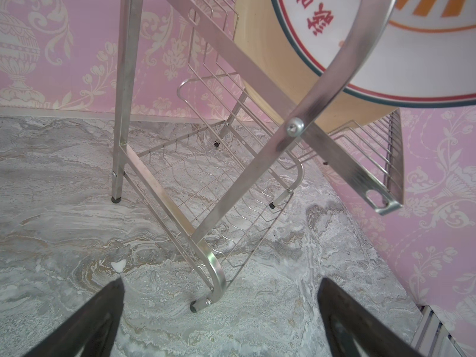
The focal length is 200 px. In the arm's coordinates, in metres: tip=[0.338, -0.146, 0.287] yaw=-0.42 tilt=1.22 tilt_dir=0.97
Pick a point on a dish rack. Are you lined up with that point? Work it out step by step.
Dish rack: pixel (216, 181)
Going straight down, the gripper lands at: (136, 335)
Gap right in the picture ≈ 0.117 m
Gap up in the picture ≈ 0.301 m
Picture right, in the arm's axes = (cos(yaw), sin(yaw)) = (cos(-0.42), sin(-0.42)) = (0.913, -0.408)
Picture up, in the arm's axes = (-sin(yaw), cos(yaw)) = (0.408, 0.913)
Move = gap right · picture right + gap up · picture up = 0.117 · (0.913, -0.408) + 0.301 · (0.408, 0.913) = (0.230, 0.227) m
Target = tip + move = (0.338, -0.146) + (0.230, 0.227) = (0.568, 0.081) m
Length of the move = √(0.230² + 0.227²) = 0.323 m
Lined up (within 0.02 m)? 0.323 ≥ 0.02, so no
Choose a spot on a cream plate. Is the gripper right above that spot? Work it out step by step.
Cream plate: pixel (436, 62)
Going straight down, the gripper lands at: (136, 335)
Gap right in the picture ≈ 0.095 m
Gap up in the picture ≈ 0.104 m
Picture right, in the arm's axes = (cos(yaw), sin(yaw)) = (cos(-0.42), sin(-0.42)) = (0.913, -0.408)
Picture up, in the arm's axes = (-sin(yaw), cos(yaw)) = (0.408, 0.913)
Move = gap right · picture right + gap up · picture up = 0.095 · (0.913, -0.408) + 0.104 · (0.408, 0.913) = (0.129, 0.056) m
Target = tip + move = (0.338, -0.146) + (0.129, 0.056) = (0.467, -0.090) m
Length of the move = √(0.129² + 0.056²) = 0.141 m
Lined up (within 0.02 m)? 0.141 ≥ 0.02, so no
